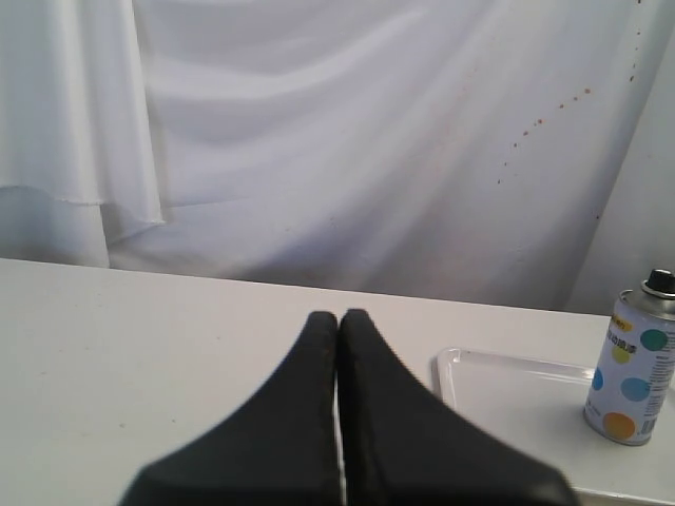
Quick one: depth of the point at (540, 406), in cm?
~57.0 cm

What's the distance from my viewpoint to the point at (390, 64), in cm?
~85.3 cm

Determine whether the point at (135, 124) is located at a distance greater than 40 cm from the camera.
yes

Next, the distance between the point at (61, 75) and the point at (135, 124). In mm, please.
~121 mm

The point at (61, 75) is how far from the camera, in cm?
~76.4 cm

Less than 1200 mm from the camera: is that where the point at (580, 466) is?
yes

